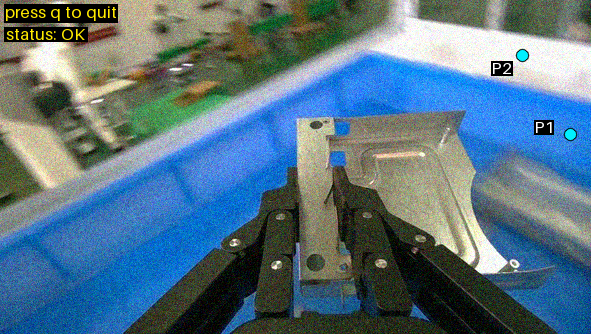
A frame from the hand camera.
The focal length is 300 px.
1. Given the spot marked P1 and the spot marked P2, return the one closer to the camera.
The spot marked P1
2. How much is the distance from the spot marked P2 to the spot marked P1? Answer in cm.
26.1 centimetres
